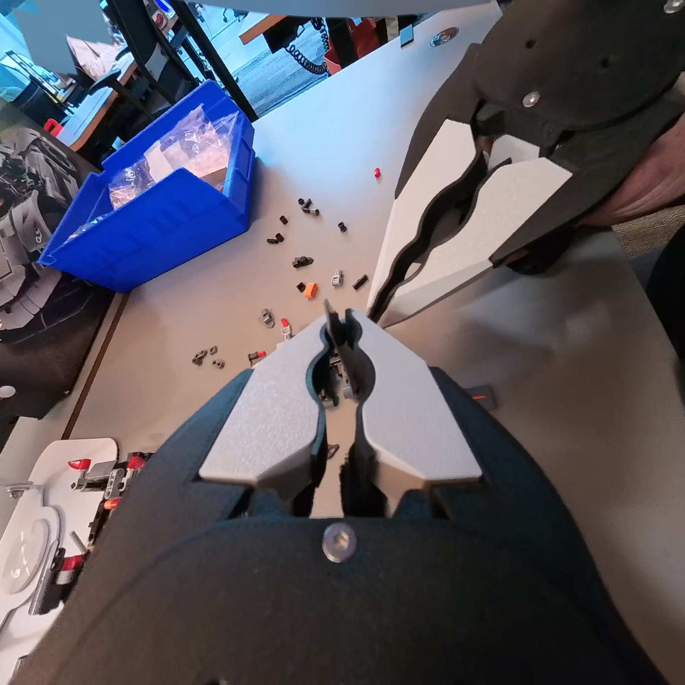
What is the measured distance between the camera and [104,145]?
1.784 meters

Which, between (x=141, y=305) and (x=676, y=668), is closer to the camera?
(x=676, y=668)

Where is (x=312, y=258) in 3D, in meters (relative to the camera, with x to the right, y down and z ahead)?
(-0.032, -0.090, 0.307)

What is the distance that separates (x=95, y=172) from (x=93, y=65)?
313.9cm

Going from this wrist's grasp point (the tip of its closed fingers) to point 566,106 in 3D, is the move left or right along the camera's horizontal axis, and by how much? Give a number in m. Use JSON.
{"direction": "right", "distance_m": 0.084}

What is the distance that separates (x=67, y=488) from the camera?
0.319 meters

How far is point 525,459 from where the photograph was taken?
6.7 cm

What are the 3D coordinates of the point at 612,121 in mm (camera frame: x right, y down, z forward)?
(96, -79, 102)

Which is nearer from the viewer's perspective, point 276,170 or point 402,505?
point 402,505

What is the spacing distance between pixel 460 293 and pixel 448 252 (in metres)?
0.095

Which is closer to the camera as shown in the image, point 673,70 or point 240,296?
point 673,70

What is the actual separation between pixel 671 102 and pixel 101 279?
583 millimetres

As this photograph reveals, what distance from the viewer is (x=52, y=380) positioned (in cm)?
39.6

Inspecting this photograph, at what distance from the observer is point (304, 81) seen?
2.366m

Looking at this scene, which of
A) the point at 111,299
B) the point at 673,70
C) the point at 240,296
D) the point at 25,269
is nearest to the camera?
the point at 673,70

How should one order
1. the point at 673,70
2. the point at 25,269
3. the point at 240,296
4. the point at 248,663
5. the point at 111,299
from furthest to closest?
the point at 111,299 → the point at 25,269 → the point at 240,296 → the point at 673,70 → the point at 248,663

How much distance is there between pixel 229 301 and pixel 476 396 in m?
0.282

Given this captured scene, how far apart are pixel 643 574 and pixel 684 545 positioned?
0.069 feet

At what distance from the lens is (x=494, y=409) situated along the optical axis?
6.94 inches

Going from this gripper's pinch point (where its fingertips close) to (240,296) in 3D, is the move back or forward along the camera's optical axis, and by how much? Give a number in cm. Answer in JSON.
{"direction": "forward", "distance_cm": 18.3}

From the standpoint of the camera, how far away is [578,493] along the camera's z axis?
14.5 cm

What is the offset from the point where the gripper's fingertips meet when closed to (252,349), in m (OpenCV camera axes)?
(-0.091, 0.022, 0.138)

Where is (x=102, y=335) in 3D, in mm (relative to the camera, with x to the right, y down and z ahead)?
(-371, -11, 444)

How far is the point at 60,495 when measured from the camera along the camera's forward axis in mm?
320

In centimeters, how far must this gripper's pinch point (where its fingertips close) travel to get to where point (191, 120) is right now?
46.2

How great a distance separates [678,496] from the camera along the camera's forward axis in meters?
0.131

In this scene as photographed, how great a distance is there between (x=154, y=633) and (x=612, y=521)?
0.187m
